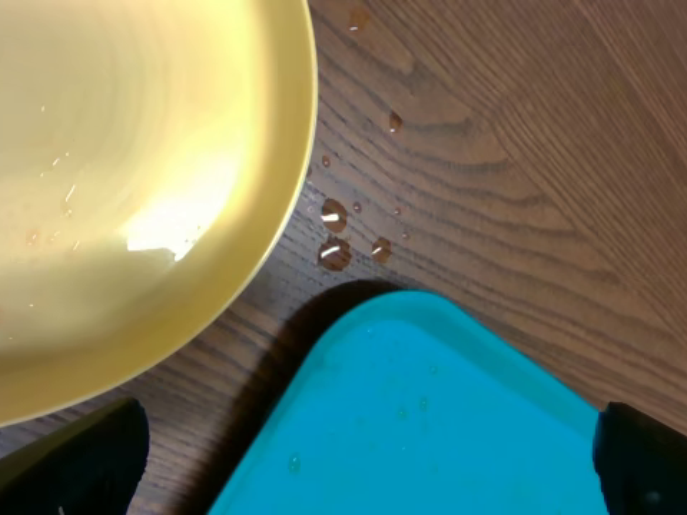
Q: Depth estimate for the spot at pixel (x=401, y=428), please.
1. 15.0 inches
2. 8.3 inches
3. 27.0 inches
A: 2.
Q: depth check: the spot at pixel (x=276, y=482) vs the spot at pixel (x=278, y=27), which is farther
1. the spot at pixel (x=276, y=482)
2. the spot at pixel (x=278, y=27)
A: 1.
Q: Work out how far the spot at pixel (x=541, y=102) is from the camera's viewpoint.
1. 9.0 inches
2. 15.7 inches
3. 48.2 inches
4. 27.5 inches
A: 1.
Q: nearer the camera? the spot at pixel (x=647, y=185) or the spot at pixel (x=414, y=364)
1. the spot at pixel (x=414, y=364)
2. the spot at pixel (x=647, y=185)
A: 1.
